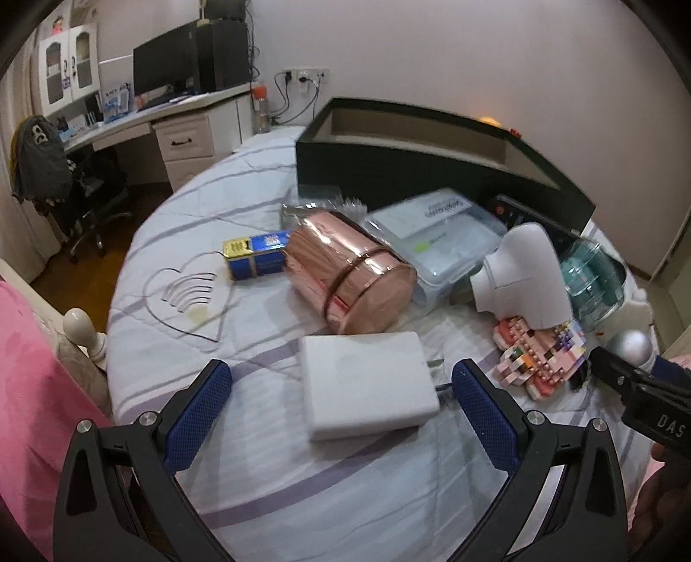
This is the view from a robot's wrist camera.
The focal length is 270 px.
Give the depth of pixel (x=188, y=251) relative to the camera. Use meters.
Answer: 0.16 m.
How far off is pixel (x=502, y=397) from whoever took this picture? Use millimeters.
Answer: 74 mm.
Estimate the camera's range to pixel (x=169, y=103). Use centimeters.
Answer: 81 cm.
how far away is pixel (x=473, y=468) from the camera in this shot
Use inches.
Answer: 3 in.
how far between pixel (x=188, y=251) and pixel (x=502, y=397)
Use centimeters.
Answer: 19 cm.
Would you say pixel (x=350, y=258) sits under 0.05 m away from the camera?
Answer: No.
